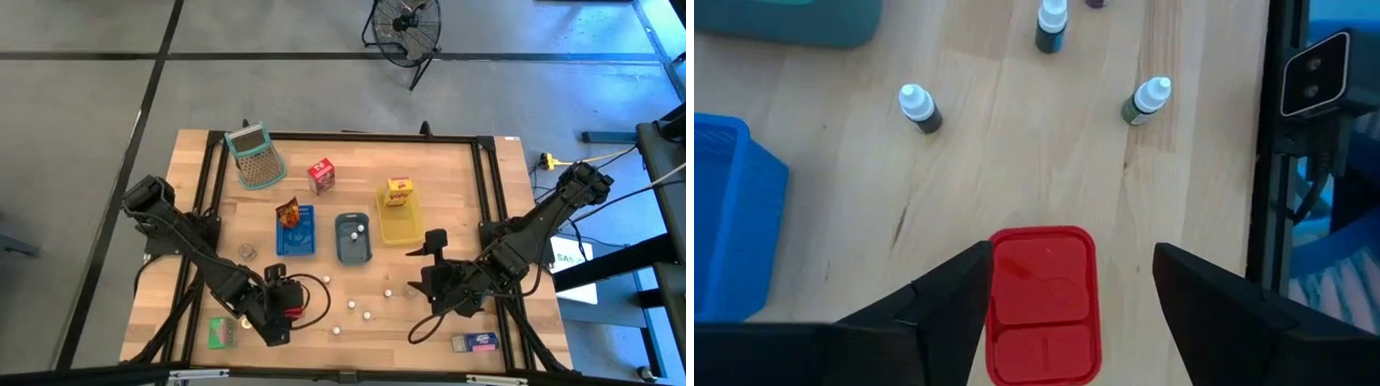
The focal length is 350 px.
What's the left-right, up-down, front-back correction to get the jaws on the red tin at 1042,306? In meters, please. Answer in JSON. Count right and down and forward as positive.
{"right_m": -0.009, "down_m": 0.035, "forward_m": 0.021}

